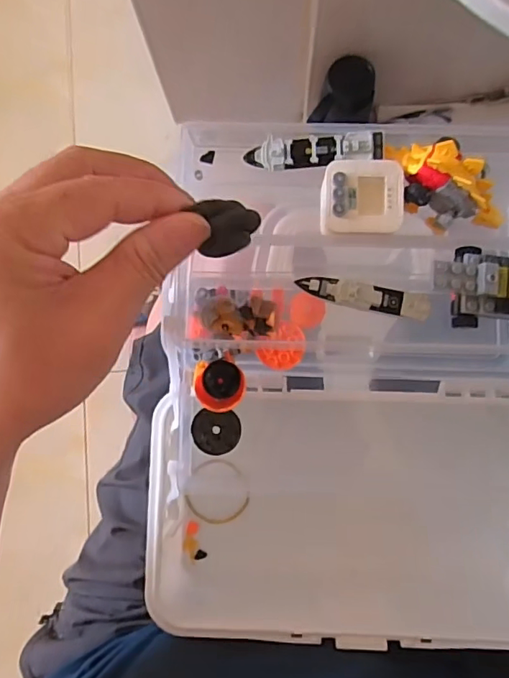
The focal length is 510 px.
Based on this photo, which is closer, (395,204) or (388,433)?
(395,204)

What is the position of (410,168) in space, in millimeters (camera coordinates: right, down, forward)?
(83, -91, 276)

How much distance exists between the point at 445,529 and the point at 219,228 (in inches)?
13.23

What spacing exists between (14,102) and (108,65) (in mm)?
203

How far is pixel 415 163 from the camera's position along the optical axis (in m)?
0.27

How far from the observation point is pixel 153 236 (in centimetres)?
22.3

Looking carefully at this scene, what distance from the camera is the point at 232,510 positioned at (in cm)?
39.4

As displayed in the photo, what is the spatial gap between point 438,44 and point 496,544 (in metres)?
0.63

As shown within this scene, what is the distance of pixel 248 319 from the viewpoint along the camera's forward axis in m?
0.28

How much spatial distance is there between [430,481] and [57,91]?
3.061 ft

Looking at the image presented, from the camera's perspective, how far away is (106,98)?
3.023 ft

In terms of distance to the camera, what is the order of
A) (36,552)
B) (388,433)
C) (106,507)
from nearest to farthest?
(106,507)
(388,433)
(36,552)

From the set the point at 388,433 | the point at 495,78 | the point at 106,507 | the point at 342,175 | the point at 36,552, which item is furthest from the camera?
the point at 36,552

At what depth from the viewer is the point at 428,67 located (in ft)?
2.36

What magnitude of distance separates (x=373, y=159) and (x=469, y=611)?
34.8cm

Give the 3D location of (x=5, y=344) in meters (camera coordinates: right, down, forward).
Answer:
(-0.094, 0.002, 0.194)

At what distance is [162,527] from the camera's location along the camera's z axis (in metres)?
0.34

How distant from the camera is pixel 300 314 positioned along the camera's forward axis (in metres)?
0.33

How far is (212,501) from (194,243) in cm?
23.5

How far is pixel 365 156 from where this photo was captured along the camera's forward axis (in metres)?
0.28

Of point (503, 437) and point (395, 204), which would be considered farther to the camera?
point (503, 437)

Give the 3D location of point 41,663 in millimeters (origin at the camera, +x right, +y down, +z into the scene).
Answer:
(-170, 259, 412)

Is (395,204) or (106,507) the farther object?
(106,507)
